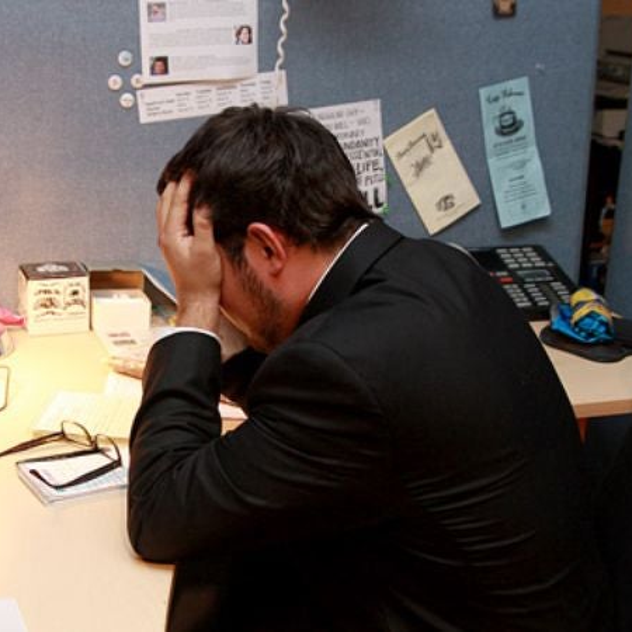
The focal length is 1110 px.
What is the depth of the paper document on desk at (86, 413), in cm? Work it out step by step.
Edges: (42, 411), (134, 419)
Actual size across the line of sight: about 12.7 cm
Size in pixels = sqrt((134 - 42)^2 + (419 - 411)^2) = 92 px
Depth = focal length * actual size / size in pixels = 1110 * 12.7 / 92 = 153.2 cm
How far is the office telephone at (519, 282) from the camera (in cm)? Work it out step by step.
Edges: (478, 247), (544, 320)
Actual size across the line of sight: about 18.3 cm
Size in pixels = sqrt((544 - 478)^2 + (320 - 247)^2) = 98 px
Depth = focal length * actual size / size in pixels = 1110 * 18.3 / 98 = 207.3 cm
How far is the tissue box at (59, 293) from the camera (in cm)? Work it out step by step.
Edges: (53, 261), (53, 334)
Actual size across the line of sight: about 12.2 cm
Size in pixels = 334 - 261 = 73 px
Depth = focal length * actual size / size in pixels = 1110 * 12.2 / 73 = 185.5 cm
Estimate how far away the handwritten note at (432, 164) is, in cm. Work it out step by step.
Edges: (407, 123), (456, 222)
Actual size across the line of sight: about 20.7 cm
Size in pixels = sqrt((456 - 407)^2 + (222 - 123)^2) = 110 px
Depth = focal length * actual size / size in pixels = 1110 * 20.7 / 110 = 208.9 cm
